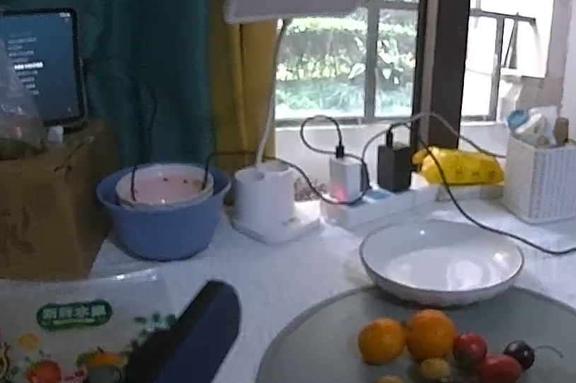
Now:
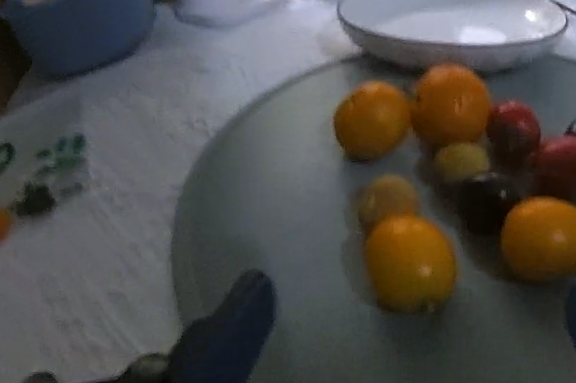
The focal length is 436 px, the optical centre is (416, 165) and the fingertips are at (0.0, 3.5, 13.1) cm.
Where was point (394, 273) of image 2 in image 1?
out of view
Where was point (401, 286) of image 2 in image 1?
out of view
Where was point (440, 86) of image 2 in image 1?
[424, 323]
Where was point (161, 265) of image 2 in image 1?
out of view
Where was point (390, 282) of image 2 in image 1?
out of view
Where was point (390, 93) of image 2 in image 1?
[393, 326]
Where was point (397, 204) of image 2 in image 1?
out of view
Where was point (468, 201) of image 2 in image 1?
out of view
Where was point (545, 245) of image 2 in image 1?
out of view
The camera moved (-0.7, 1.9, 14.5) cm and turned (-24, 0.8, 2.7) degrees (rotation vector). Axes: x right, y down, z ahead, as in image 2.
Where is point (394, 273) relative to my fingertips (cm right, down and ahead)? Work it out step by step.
Same point in image 1: out of view, so can't triangulate
Depth ≈ 14.1 cm
Right of the camera = (x - centre x) · depth / focal length = (394 - 416) · 14.1 / 436 = -0.7 cm
Down from the camera = (y - centre y) · depth / focal length = (273 - 165) · 14.1 / 436 = 3.5 cm
Offset = (right, down, depth) - fingertips = (-0.7, 3.5, 14.1) - (0.0, 3.5, 13.1) = (-0.7, 0.0, 1.0) cm
Between the fingers? maybe
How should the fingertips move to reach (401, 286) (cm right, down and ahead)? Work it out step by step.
Same point in image 1: out of view, so can't triangulate
Depth ≈ 14.0 cm
Right of the camera = (x - centre x) · depth / focal length = (401 - 416) · 14.0 / 436 = -0.5 cm
Down from the camera = (y - centre y) · depth / focal length = (286 - 165) · 14.0 / 436 = 3.9 cm
Offset = (right, down, depth) - fingertips = (-0.5, 3.9, 14.0) - (0.0, 3.5, 13.1) = (-0.5, 0.4, 0.9) cm
Between the fingers? maybe
